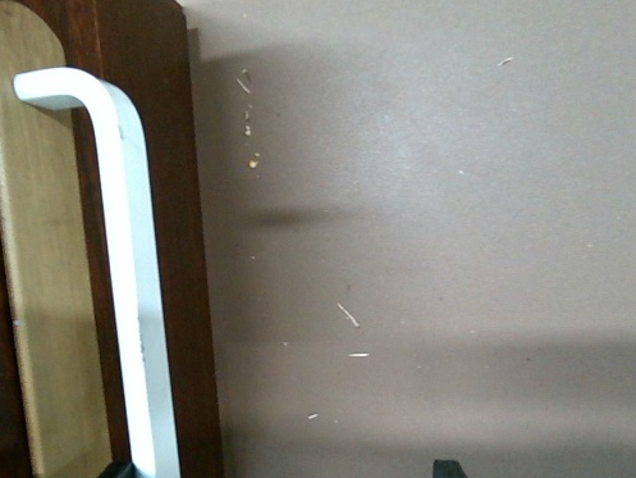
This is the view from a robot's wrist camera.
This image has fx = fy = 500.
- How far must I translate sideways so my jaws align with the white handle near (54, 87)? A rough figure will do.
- left by 7 cm
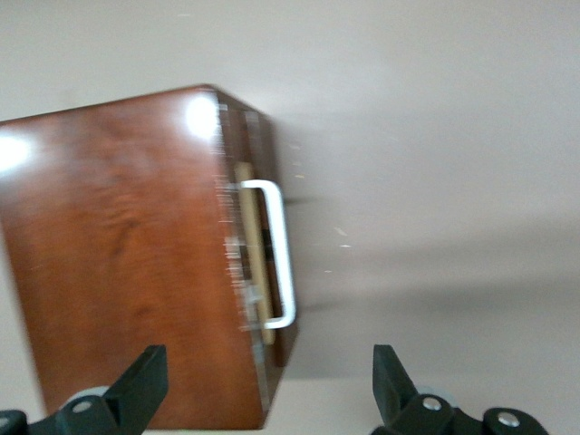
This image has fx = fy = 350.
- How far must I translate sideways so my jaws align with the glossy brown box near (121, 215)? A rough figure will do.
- left by 16 cm
